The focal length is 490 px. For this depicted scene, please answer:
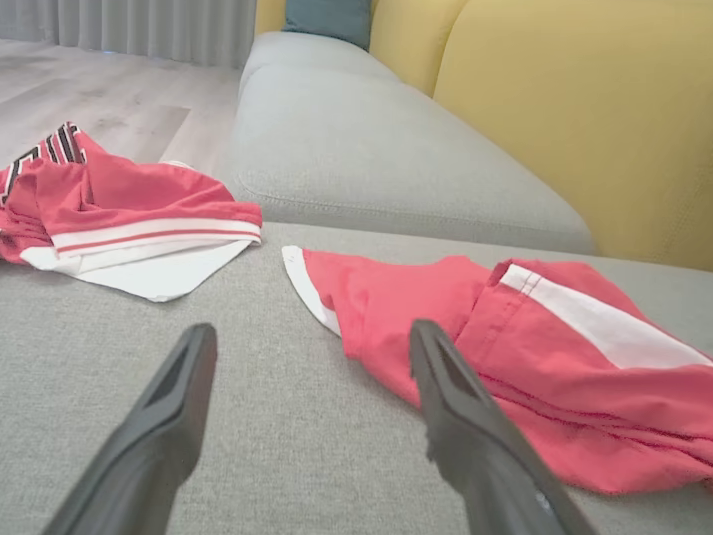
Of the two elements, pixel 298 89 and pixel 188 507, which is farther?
pixel 298 89

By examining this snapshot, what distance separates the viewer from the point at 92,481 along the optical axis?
64 millimetres

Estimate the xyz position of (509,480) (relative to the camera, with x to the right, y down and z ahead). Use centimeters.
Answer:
(2.2, 3.0, 7.0)

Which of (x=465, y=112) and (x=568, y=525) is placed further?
(x=465, y=112)

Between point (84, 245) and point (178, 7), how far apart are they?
11.708ft

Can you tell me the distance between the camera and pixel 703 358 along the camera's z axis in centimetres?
26.9

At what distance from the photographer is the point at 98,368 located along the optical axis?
0.250 m

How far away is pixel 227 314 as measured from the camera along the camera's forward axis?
0.310 meters

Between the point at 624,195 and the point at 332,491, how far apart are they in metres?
0.713

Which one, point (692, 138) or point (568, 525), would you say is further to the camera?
point (692, 138)

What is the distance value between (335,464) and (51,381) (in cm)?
15.3

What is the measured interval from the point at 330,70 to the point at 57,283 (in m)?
1.314

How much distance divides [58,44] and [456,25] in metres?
2.992

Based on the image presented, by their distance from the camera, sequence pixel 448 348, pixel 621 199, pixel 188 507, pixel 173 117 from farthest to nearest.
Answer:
pixel 173 117 > pixel 621 199 > pixel 188 507 > pixel 448 348

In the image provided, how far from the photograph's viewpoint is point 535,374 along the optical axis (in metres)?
0.260

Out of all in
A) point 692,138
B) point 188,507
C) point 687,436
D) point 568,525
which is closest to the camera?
point 568,525

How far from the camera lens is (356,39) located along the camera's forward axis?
261.4cm

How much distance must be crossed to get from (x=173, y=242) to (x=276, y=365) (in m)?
0.146

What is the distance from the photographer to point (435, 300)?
29.3 cm

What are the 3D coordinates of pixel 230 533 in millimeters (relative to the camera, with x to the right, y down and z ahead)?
(-52, 110, 191)

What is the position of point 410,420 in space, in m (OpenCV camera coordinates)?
(0.028, 0.082, 0.260)

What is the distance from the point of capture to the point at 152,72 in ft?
9.416

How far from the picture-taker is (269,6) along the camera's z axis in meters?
2.590
